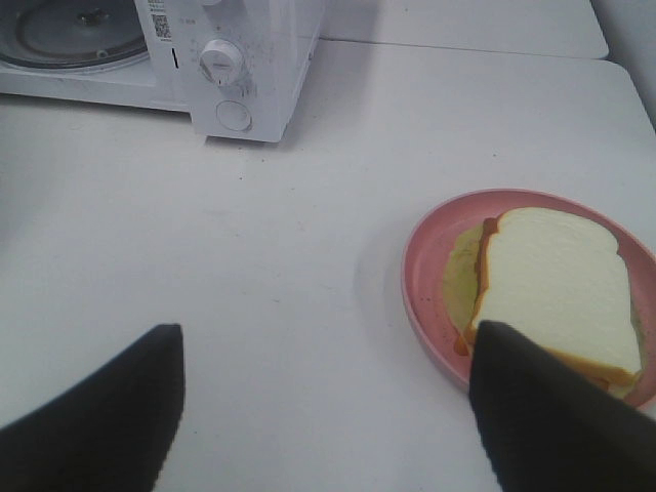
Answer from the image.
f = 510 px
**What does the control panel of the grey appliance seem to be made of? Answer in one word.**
Plastic

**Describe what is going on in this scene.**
A pink plate holding a sandwich sits on a pale surface at the right. At the upper left is part of a light grey appliance with a control panel. Two dark, blurry gripper fingers show at the bottom edge.

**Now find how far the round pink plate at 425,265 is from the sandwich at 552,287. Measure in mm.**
100 millimetres

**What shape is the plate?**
The plate is round.

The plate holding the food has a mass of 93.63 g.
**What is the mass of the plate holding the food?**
93.63 g

